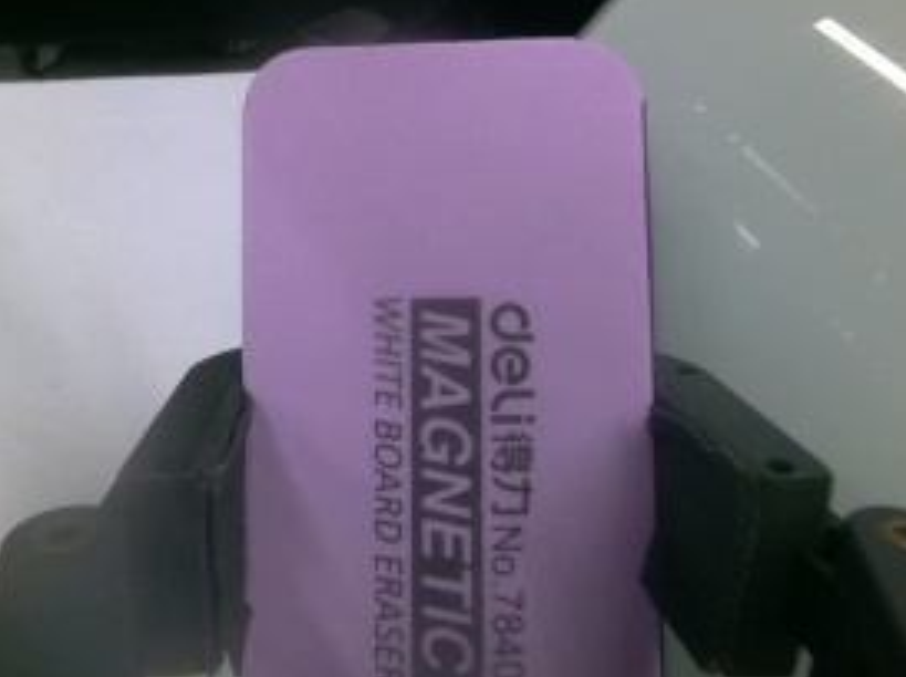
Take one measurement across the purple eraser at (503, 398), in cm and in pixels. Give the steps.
True span ≈ 4.7 cm
Endpoints: (253, 398), (648, 398)
Span in pixels = 648 - 253 = 395 px
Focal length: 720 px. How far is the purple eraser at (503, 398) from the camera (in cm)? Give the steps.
Depth = focal length · true span / span in pixels = 720 · 4.7 / 395 = 8.6 cm
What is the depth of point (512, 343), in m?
0.087
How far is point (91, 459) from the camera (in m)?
0.265
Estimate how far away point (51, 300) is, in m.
0.301
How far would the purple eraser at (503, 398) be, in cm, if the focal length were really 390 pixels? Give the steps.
Depth = focal length · true span / span in pixels = 390 · 4.7 / 395 = 4.6 cm
